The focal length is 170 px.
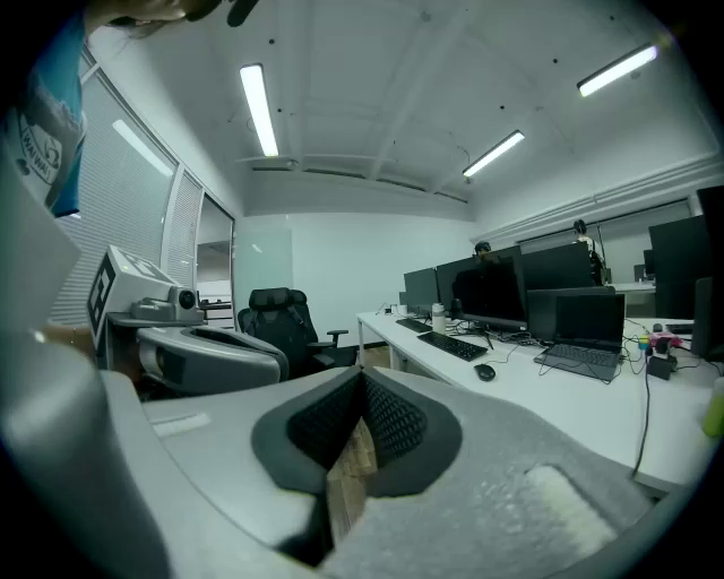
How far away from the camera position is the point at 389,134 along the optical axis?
6.525 ft

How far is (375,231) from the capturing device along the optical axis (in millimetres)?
2993

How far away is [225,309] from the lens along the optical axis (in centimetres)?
222.6

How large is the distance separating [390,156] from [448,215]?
1798mm

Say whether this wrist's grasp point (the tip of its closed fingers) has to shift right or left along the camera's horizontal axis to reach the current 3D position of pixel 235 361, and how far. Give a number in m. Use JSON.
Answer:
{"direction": "left", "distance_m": 0.064}

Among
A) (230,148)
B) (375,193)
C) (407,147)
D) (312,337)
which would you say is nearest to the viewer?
(312,337)

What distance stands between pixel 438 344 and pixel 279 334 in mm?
1071

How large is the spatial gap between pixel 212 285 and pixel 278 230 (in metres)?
1.382

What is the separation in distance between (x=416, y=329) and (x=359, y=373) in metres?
1.175

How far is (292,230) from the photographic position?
2.654 metres

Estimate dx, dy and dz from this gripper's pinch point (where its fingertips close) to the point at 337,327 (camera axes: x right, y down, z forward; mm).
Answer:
(-390, 655, 2562)

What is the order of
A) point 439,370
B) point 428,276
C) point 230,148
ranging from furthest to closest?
point 230,148
point 428,276
point 439,370

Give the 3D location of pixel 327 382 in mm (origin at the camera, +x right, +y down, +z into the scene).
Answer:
(-18, 51, 79)

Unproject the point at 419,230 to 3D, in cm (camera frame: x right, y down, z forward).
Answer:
(111.8, -104.9, 321.4)

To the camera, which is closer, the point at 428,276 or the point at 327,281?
the point at 428,276

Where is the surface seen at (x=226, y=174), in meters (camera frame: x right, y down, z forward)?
(-1.869, -1.495, 1.752)

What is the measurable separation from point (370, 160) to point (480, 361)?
3.388 metres

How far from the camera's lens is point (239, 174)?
209.4 cm

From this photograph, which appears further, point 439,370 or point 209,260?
point 209,260

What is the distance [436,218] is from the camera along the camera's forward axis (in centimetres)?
335.7

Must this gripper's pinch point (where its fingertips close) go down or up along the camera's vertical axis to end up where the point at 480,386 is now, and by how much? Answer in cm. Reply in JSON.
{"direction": "down", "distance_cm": 26.9}

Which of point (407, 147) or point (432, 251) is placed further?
point (432, 251)

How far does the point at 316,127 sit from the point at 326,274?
2.292 meters

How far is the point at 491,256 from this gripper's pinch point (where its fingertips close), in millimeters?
867

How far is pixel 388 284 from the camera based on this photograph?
115.49 inches

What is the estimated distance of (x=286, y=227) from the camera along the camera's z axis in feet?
8.633

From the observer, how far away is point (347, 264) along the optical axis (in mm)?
2809
